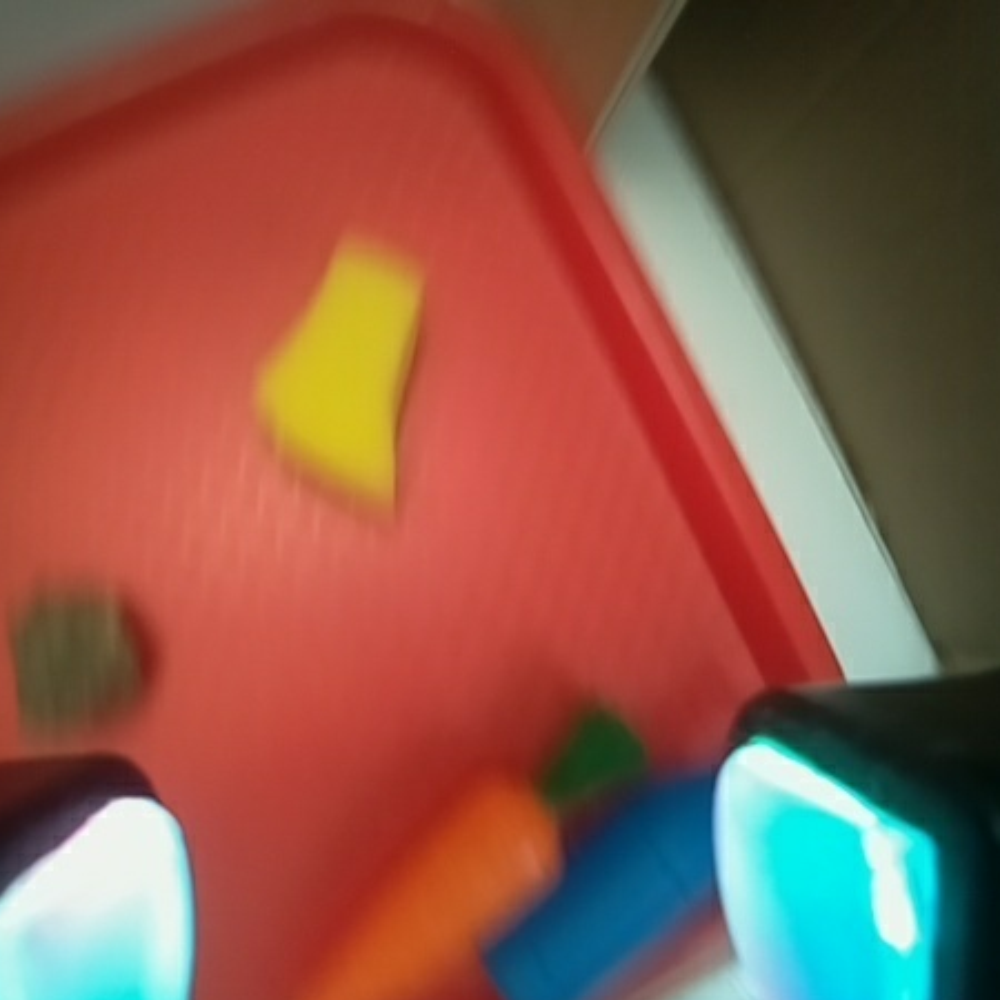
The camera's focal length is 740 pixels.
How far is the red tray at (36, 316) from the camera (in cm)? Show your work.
Physical size: about 24.0 cm
Edge pixels: (11, 113), (387, 857)
Apparent size = sqrt((387 - 11)^2 + (857 - 113)^2) = 834 px
Distance from the camera = focal length * physical size / apparent size = 740 * 24.0 / 834 = 21.3 cm
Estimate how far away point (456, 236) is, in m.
0.219
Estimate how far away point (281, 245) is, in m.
0.213
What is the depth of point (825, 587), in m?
0.238
